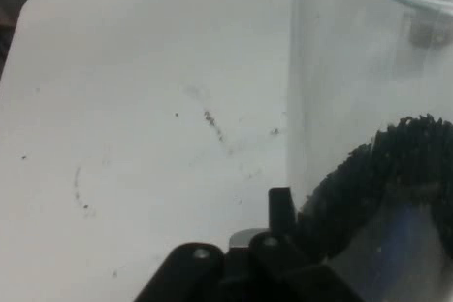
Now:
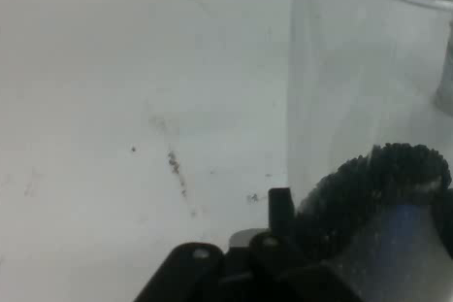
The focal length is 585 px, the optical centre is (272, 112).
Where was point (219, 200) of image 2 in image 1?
[249, 139]
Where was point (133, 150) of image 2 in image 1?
[176, 115]
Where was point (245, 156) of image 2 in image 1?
[264, 103]
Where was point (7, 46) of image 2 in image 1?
[62, 56]
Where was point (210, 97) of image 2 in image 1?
[229, 63]
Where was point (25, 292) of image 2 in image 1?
[117, 230]
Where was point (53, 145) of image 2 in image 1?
[115, 123]
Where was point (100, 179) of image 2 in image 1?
[155, 141]
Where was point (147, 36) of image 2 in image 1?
[171, 25]
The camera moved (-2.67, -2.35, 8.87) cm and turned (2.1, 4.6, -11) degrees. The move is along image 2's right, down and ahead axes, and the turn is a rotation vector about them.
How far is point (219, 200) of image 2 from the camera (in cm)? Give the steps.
In image 1: (249, 139)
Lens distortion: small
Corrected for the turn = (249, 139) rotated by (-2.1, -4.6, 11) degrees = (195, 151)
Parallax in y = 151 - 200 = -49 px
Pixels from centre = 151 - 112 = 39 px
Depth = (focal length · move down - pixels from centre · move ahead) / parallax = (585 · (-2.35) - 39 · 8.87) / (-49) = (-1374.75 - 345.93) / (-49) = -1720.68 / (-49) = 35.1 cm
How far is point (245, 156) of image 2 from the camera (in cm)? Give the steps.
In image 1: (264, 103)
Lens distortion: small
Corrected for the turn = (264, 103) rotated by (-2.1, -4.6, 11) degrees = (217, 118)
Parallax in y = 118 - 156 = -38 px
Pixels from centre = 118 - 112 = 6 px
Depth = (focal length · move down - pixels from centre · move ahead) / parallax = (585 · (-2.35) - 6 · 8.87) / (-38) = (-1374.75 - 53.22) / (-38) = -1427.97 / (-38) = 37.6 cm
